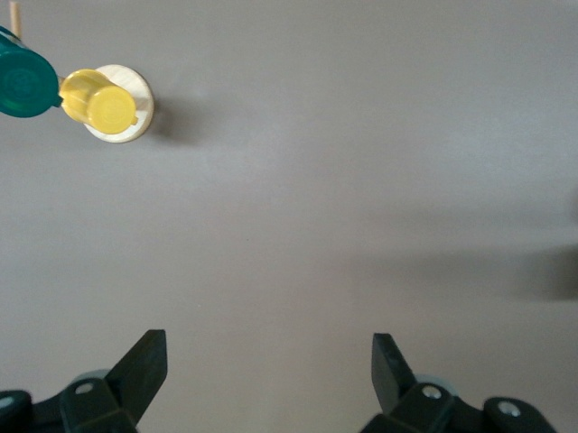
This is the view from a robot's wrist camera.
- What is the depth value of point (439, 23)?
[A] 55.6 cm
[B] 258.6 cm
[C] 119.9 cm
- [A] 55.6 cm
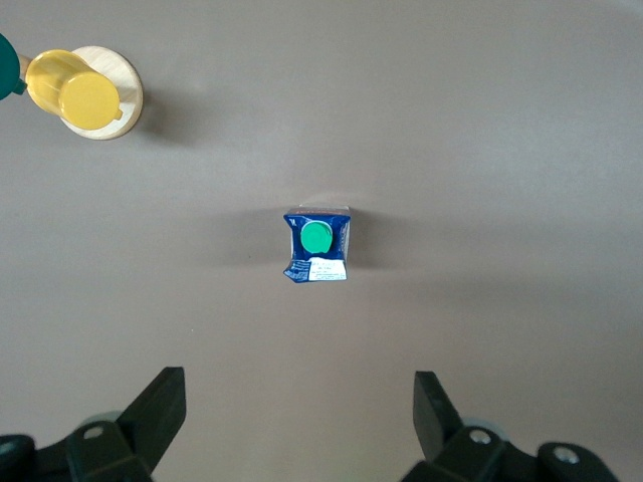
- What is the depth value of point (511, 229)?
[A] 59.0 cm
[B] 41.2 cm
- [A] 59.0 cm
